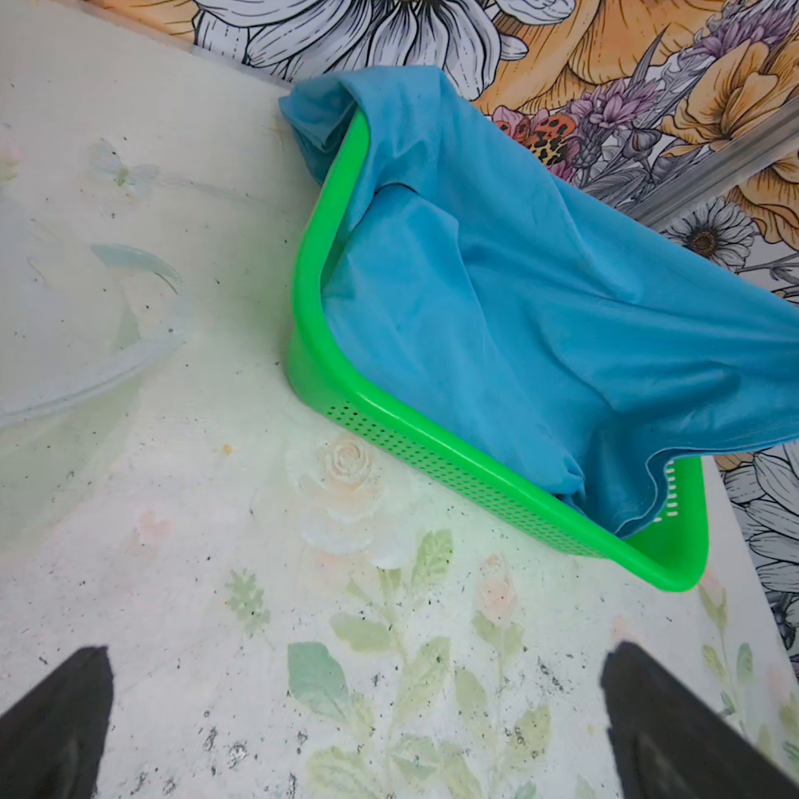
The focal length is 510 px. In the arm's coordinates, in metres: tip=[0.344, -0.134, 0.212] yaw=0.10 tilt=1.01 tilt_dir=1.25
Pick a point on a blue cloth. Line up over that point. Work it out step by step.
Blue cloth: at (577, 343)
Going straight down, the gripper lands at: (139, 649)
Gap right in the image ≈ 0.308 m
Gap up in the image ≈ 0.222 m
Image right, in the arm's axes = (cos(yaw), sin(yaw)) = (cos(0.10), sin(0.10)) = (0.995, 0.100)
Image up, in the arm's axes = (-sin(yaw), cos(yaw)) = (-0.100, 0.995)
Move = gap right · image right + gap up · image up = 0.308 · (0.995, 0.100) + 0.222 · (-0.100, 0.995) = (0.284, 0.252) m
Target = tip + move = (0.344, -0.134) + (0.284, 0.252) = (0.628, 0.118) m
Length of the move = √(0.284² + 0.252²) = 0.380 m
Lined up to begin with (within 0.02 m)? 0.380 ≥ 0.02, so no
